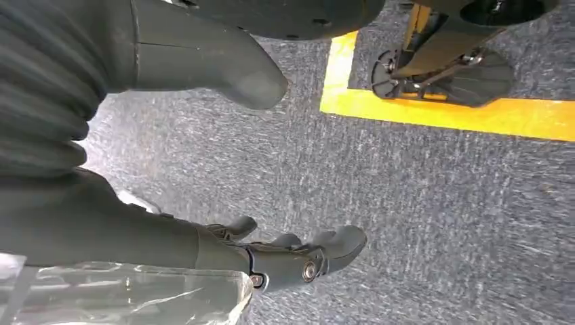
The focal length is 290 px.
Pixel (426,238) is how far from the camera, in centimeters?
Roughly 57.0 cm from the viewpoint.

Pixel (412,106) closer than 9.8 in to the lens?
no

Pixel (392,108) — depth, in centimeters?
It's roughly 61.5 cm from the lens.

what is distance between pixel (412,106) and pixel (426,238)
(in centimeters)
It's about 26.4 cm.

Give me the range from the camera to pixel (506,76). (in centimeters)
I'd say 48.6 cm.

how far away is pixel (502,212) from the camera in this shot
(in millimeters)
The camera is 504 mm from pixel (502,212).

